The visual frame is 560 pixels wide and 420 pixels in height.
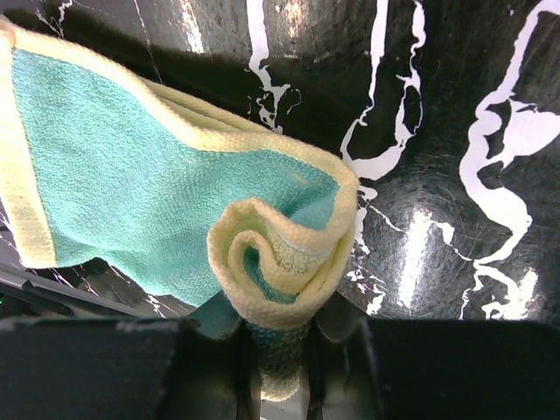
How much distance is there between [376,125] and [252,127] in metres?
0.041

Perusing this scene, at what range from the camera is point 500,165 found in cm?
10.1

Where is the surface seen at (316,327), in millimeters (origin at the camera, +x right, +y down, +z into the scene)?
(7, 23, 69)

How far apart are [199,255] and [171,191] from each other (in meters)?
0.035

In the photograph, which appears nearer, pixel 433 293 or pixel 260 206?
pixel 260 206

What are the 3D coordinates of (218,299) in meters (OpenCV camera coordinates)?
(-0.017, 0.023, 0.091)

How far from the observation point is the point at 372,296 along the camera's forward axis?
0.547 feet

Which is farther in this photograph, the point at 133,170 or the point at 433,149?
the point at 133,170

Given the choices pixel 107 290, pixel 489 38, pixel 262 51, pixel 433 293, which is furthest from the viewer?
pixel 107 290

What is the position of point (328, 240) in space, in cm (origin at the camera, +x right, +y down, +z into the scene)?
(1.2, 0.7, 8.9)

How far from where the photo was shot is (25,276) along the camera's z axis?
0.367 meters

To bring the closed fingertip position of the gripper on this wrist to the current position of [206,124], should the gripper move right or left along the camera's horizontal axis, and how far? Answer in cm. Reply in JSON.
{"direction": "left", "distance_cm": 2.4}

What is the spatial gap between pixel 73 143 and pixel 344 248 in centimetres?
11.9

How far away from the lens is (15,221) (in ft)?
0.549

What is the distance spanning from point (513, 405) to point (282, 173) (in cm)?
9.3

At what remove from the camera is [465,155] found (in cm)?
10.3

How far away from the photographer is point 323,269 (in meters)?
0.094

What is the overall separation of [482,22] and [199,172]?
0.094 m

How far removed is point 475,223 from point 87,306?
362 millimetres

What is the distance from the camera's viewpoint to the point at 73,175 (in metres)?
0.151

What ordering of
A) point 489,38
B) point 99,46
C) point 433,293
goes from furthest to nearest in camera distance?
point 433,293
point 99,46
point 489,38

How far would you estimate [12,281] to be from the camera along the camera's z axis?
38.9 cm

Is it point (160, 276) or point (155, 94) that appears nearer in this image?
point (155, 94)

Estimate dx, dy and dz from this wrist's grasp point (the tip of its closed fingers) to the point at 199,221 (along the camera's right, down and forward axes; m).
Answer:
(-0.033, -0.016, -0.008)

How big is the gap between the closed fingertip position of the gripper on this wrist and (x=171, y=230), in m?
0.049

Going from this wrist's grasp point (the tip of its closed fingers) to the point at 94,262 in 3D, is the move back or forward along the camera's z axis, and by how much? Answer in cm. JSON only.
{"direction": "forward", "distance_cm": 11.8}

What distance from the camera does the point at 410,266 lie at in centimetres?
14.3
